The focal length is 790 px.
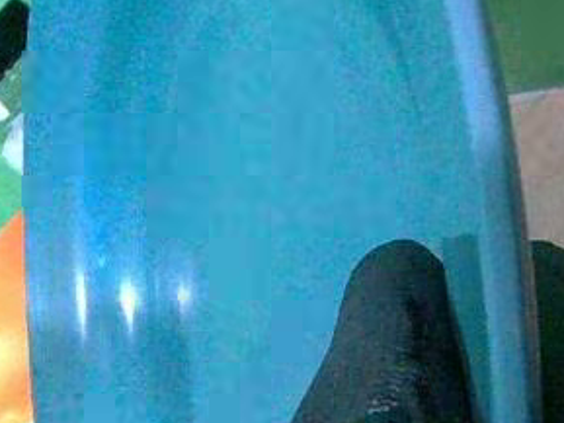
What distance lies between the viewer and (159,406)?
0.211m

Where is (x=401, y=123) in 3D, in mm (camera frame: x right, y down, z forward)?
(16, -12, 105)

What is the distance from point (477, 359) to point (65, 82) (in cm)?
18.0

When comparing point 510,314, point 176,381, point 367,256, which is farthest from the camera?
point 176,381

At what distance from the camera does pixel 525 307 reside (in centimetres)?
5.8

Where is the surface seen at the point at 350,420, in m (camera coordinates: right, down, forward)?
(0.006, 0.017, 0.065)

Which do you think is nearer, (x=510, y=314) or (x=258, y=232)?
(x=510, y=314)

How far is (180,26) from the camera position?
0.181m

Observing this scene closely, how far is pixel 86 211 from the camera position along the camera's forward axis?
0.231 meters

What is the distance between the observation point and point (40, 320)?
0.238 metres

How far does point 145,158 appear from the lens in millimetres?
213

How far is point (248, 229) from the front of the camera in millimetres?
163

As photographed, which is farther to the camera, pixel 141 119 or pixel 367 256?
pixel 141 119

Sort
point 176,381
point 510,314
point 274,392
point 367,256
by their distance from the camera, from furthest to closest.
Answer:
point 176,381 > point 274,392 > point 367,256 > point 510,314

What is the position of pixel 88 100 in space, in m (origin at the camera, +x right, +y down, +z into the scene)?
(-0.051, -0.030, 0.221)

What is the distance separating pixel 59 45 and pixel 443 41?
6.74 inches

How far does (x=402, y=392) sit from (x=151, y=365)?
0.159m

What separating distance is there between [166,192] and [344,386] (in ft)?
0.468

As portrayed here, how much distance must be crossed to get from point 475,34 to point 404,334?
0.028m

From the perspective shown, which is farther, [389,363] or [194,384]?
[194,384]

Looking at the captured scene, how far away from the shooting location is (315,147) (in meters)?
0.131

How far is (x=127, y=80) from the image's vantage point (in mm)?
209
